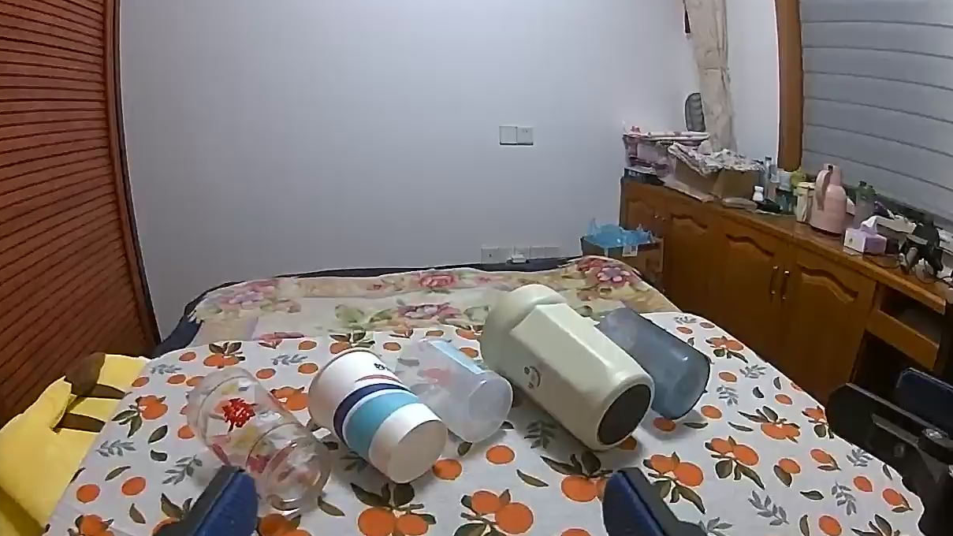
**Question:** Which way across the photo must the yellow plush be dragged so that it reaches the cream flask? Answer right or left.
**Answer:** right

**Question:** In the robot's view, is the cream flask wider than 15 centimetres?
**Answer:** no

